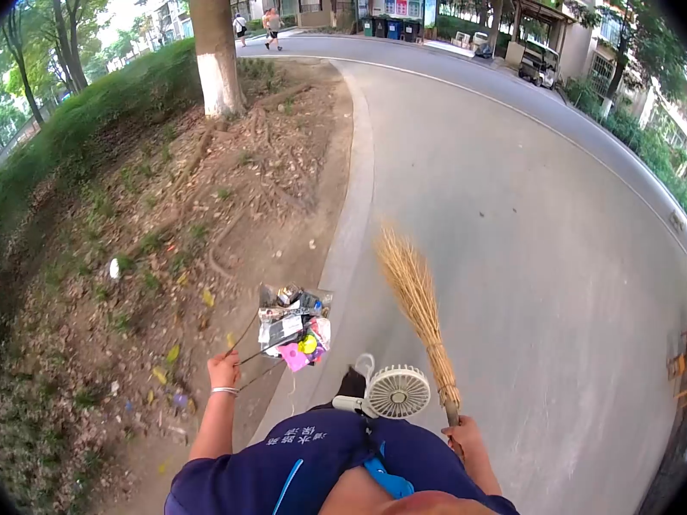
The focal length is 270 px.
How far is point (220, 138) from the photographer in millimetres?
2286

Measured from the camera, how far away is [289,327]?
886 mm

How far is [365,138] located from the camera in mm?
2506

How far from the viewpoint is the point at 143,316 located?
4.095 feet

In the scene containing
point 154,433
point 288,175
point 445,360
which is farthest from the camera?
point 288,175

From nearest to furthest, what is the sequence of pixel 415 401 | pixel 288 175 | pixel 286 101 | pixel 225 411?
pixel 415 401 → pixel 225 411 → pixel 288 175 → pixel 286 101

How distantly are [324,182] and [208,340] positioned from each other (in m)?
1.485

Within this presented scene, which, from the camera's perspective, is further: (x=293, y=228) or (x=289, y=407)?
(x=293, y=228)

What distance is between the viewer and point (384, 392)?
33.0 cm

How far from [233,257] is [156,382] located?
973 millimetres

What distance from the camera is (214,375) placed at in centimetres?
44.8

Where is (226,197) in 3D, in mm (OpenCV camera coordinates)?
(-900, -466, 1864)

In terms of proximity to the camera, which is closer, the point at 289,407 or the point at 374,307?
the point at 289,407

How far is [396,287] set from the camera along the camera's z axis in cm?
105.1

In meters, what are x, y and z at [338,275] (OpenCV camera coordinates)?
(-0.030, 0.115, 1.691)

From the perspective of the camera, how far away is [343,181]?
2179 millimetres

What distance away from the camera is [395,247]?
1.102 metres

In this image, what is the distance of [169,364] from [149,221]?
110.1 centimetres

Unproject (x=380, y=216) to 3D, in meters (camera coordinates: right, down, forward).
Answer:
(0.272, -0.297, 1.904)

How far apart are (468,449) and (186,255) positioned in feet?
5.845

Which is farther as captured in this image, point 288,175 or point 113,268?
point 288,175

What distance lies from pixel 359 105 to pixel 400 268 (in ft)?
8.782

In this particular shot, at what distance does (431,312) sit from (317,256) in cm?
107.1
